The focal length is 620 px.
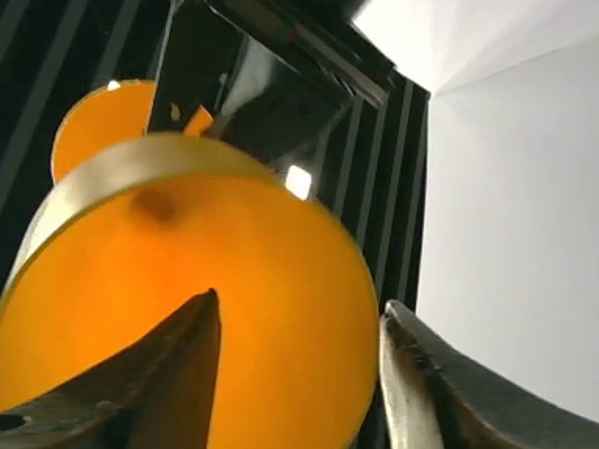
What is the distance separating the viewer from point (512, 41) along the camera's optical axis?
38.52 inches

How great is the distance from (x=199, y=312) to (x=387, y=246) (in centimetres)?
262.8

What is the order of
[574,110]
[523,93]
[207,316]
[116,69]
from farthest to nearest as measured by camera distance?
[116,69]
[523,93]
[574,110]
[207,316]

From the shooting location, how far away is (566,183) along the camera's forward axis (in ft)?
2.925

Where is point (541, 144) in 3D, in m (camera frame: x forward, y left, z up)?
(0.953, -0.378, 0.124)

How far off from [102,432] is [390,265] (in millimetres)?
2688

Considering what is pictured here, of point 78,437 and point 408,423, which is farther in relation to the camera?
point 408,423

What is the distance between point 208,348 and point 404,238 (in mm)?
2723

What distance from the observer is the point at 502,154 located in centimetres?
100.7

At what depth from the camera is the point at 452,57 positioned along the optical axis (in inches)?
41.02

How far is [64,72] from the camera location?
197.8cm

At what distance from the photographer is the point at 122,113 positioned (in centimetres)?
25.7

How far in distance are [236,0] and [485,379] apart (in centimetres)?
14.9

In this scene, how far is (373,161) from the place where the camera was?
9.143 ft

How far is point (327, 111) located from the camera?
0.222 m

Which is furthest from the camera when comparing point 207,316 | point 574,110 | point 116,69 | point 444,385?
point 116,69

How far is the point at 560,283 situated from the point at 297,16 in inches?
29.47

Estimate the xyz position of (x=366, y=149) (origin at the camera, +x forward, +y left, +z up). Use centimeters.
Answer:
(279.7, -30.5, 33.9)

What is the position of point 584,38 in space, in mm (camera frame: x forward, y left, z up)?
(943, -439, 287)

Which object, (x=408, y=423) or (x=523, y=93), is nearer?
(x=408, y=423)

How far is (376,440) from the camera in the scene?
8.119ft

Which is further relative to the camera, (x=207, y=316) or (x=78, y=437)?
(x=207, y=316)

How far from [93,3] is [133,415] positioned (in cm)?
225.2
